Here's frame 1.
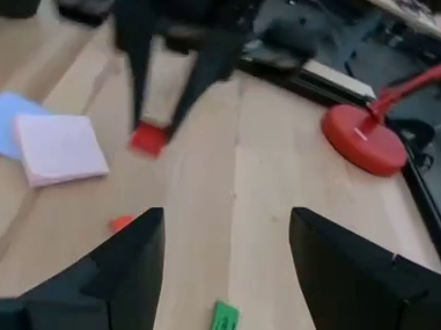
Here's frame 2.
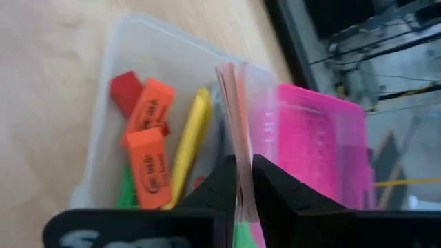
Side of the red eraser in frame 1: left.
